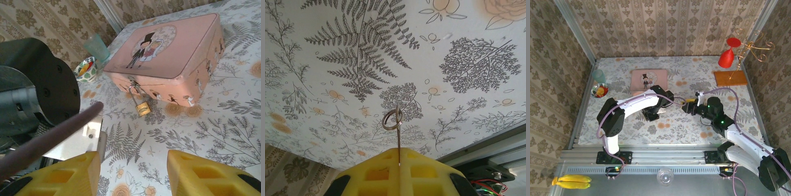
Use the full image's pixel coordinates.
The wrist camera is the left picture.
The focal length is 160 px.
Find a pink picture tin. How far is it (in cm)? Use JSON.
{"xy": [171, 57], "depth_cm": 29.9}
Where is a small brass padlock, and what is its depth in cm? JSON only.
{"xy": [143, 107], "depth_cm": 35.4}
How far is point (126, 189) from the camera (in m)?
0.28
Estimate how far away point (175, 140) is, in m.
0.29
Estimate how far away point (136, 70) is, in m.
0.34
